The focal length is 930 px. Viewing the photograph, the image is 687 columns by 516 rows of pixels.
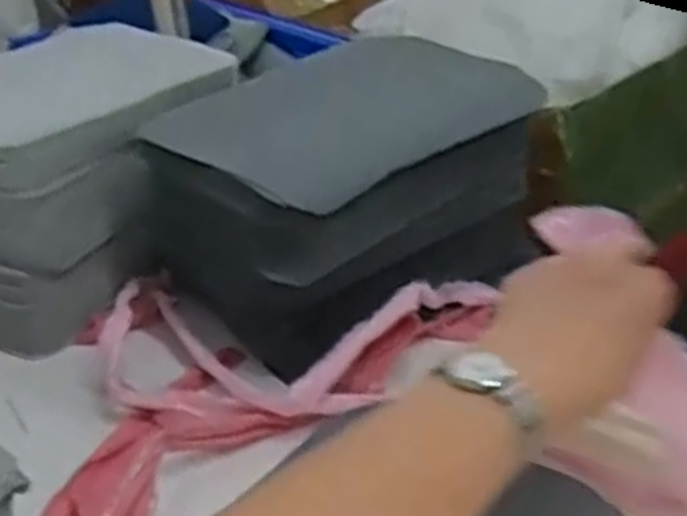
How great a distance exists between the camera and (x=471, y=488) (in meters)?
0.320

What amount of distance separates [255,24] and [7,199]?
1159mm

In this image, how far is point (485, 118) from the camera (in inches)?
23.63

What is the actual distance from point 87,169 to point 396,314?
227 mm

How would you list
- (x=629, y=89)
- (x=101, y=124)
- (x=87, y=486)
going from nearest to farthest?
1. (x=87, y=486)
2. (x=101, y=124)
3. (x=629, y=89)

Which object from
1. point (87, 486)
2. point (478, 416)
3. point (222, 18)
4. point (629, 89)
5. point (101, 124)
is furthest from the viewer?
point (222, 18)

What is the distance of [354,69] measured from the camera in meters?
0.669

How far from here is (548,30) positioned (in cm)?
82.5

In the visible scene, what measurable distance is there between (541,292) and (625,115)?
378 millimetres

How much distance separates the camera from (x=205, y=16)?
1.655 meters

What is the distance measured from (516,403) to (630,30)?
1.786ft

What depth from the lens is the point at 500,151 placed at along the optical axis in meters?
0.610

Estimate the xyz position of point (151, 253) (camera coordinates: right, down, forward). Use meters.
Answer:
(-0.135, -0.003, 0.656)

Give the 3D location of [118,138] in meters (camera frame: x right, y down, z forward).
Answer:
(-0.151, -0.080, 0.622)

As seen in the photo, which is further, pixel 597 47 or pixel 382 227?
pixel 597 47

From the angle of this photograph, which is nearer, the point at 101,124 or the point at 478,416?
the point at 478,416

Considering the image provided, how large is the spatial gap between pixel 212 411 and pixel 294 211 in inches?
5.74

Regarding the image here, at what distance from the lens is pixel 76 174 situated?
0.614 m

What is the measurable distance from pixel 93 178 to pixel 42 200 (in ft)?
0.122

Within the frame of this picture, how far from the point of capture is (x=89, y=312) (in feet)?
2.210

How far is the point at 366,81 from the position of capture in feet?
2.130

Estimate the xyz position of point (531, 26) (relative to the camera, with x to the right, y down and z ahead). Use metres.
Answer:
(0.168, -0.208, 0.837)
